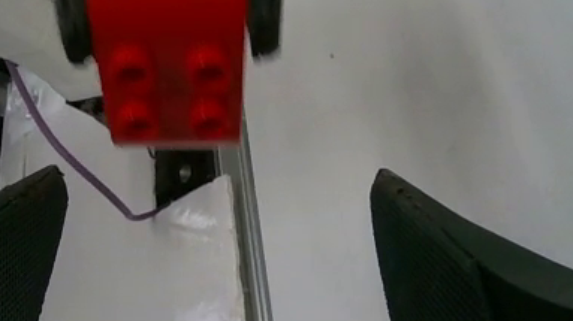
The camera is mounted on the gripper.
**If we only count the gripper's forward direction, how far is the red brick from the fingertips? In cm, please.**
approximately 0.6 cm

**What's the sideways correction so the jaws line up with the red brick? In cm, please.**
left: 0.9 cm

